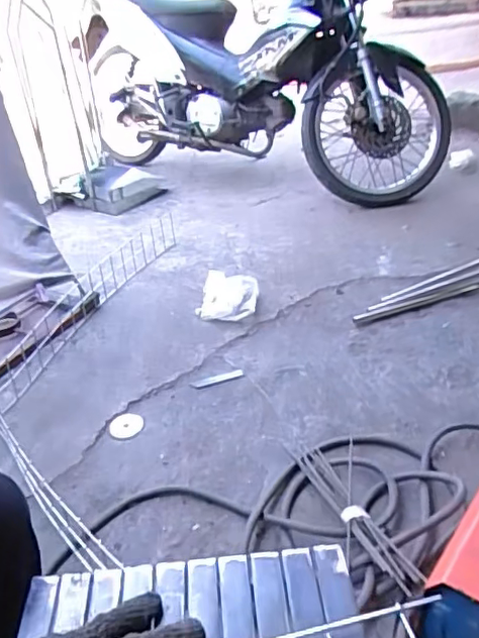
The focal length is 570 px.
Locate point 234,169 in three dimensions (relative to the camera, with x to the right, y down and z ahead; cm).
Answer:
(-2.1, -68.5, 257.2)

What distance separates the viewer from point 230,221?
6.759 feet

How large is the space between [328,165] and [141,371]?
1181 mm

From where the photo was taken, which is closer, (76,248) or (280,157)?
(76,248)

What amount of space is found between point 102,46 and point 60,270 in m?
1.406

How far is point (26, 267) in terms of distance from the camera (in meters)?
1.480

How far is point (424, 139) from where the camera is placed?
2.092 m

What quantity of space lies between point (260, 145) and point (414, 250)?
96.3 cm

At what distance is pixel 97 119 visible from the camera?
2.553 metres

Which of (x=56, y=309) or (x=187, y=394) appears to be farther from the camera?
(x=56, y=309)

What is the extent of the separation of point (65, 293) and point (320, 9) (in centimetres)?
126.3

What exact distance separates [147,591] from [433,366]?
0.985m

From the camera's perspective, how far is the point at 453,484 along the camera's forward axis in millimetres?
935

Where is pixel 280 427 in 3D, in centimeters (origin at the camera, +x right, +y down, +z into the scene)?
(8.2, 21.7, 115.1)

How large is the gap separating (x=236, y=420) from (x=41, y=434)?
0.416 m

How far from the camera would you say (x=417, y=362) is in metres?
1.306

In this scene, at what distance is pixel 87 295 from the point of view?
1558mm

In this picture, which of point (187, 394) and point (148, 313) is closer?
point (187, 394)

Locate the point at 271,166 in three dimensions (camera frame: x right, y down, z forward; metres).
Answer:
(0.145, -0.699, 2.574)

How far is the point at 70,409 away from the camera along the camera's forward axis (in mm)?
1264

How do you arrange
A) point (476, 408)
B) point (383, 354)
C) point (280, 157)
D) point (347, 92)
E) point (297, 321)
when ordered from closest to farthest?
point (476, 408)
point (383, 354)
point (297, 321)
point (347, 92)
point (280, 157)

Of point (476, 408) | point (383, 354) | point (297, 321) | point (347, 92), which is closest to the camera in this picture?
point (476, 408)

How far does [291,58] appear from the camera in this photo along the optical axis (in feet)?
6.498
